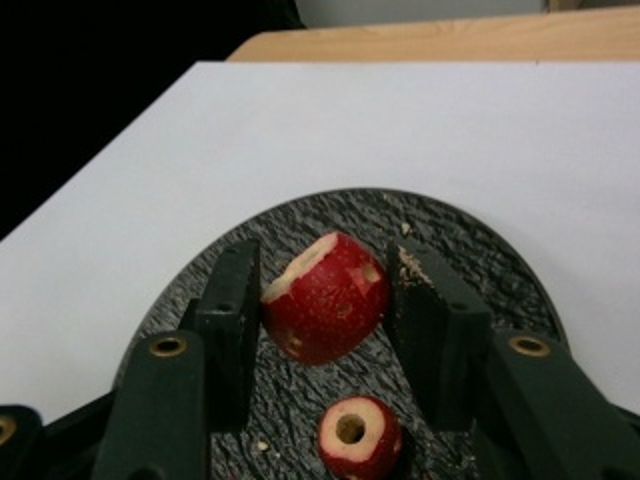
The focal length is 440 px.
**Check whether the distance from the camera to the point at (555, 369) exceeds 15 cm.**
nope

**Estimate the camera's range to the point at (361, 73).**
Roughly 36.9 cm from the viewpoint.

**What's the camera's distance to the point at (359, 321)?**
Approximately 9.0 cm.

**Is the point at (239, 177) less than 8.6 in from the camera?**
nope

